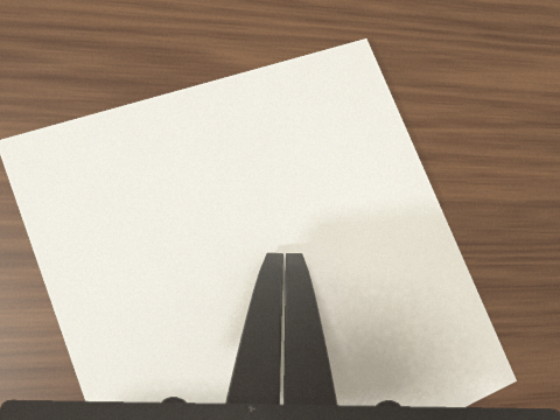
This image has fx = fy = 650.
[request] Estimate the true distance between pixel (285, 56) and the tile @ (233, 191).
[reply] 2 inches
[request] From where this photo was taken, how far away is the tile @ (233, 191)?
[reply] 7 inches
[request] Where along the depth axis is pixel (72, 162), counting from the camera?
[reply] 7 inches
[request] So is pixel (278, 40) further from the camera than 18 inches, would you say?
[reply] nope
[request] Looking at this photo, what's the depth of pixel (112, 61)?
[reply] 7 inches
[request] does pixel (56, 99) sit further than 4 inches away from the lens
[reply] yep
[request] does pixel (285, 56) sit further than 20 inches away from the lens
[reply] nope
